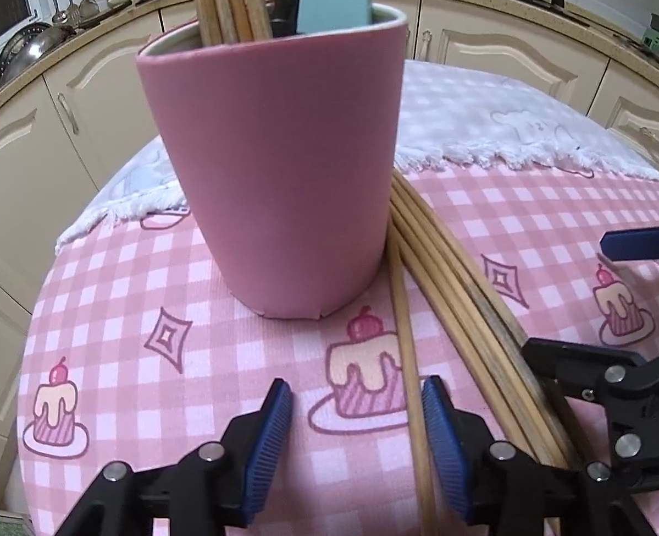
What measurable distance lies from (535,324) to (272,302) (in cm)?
11.9

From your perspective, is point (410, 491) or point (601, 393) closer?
point (601, 393)

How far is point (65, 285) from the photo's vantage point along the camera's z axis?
0.16 m

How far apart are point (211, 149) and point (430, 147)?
6.65 inches

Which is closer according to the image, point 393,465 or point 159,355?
point 393,465

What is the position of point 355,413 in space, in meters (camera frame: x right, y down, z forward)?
(0.009, 0.054, 0.118)

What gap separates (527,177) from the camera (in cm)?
19.9

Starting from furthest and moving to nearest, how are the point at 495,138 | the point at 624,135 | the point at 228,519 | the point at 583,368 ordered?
the point at 624,135
the point at 495,138
the point at 583,368
the point at 228,519

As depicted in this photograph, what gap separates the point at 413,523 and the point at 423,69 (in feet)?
1.23

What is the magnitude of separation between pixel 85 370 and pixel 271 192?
0.13 meters

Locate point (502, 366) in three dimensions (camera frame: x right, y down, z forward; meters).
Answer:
(0.069, 0.039, 0.120)

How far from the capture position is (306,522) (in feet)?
0.31

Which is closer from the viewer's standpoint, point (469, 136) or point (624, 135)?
point (469, 136)

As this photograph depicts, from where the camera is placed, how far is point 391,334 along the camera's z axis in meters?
0.14

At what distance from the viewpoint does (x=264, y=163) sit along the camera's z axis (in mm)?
82

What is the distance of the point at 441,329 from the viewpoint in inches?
5.39

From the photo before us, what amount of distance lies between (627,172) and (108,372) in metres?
0.41

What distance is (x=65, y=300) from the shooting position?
0.15m

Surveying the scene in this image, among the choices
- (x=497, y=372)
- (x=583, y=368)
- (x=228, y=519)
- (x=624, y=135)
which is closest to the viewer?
(x=228, y=519)

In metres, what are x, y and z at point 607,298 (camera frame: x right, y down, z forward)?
(0.153, 0.013, 0.141)

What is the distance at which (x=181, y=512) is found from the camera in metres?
0.05

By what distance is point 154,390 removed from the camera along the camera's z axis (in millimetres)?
124

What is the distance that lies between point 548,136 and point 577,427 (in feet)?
0.77
